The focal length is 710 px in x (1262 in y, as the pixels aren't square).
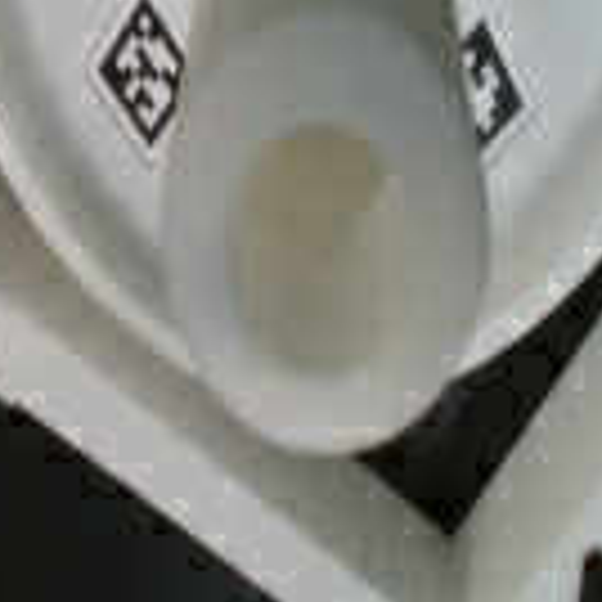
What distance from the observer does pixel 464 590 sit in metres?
0.249

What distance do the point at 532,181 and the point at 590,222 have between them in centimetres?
1.7

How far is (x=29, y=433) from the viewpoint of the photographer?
0.247 meters

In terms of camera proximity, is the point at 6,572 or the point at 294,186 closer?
the point at 294,186

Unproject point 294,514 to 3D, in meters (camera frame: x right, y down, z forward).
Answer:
(-0.002, 0.037, 0.223)

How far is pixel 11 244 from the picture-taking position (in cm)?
19.8

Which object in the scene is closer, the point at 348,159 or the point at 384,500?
the point at 348,159

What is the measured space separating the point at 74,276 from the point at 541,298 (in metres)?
0.135

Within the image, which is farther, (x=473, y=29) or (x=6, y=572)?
(x=6, y=572)

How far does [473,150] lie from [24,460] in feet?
0.673

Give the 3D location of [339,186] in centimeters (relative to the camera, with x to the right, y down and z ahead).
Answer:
(0.6, -1.1, 11.7)

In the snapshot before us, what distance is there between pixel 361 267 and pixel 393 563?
0.463 ft

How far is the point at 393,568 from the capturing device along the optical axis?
0.787 feet

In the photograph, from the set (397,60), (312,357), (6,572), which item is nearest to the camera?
(397,60)

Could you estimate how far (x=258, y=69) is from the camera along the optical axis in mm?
87

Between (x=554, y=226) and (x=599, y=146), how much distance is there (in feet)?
0.055

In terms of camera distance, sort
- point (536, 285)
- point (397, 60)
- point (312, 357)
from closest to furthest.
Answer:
point (397, 60), point (312, 357), point (536, 285)

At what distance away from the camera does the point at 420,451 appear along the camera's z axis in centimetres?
24.6

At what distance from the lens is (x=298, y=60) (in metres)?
0.086

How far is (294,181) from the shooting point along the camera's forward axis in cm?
11.8

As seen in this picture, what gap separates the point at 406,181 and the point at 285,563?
14.5 cm

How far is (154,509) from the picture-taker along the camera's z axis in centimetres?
26.0

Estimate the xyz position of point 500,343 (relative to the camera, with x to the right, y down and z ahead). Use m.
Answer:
(0.057, 0.007, 0.210)
